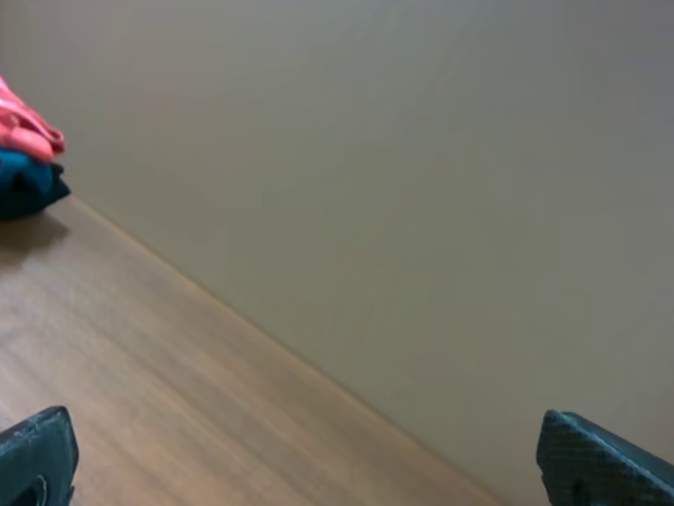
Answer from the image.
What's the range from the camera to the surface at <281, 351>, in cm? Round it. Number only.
66

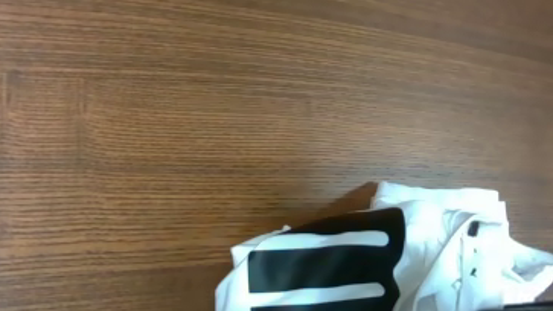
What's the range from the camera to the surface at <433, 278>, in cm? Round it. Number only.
25

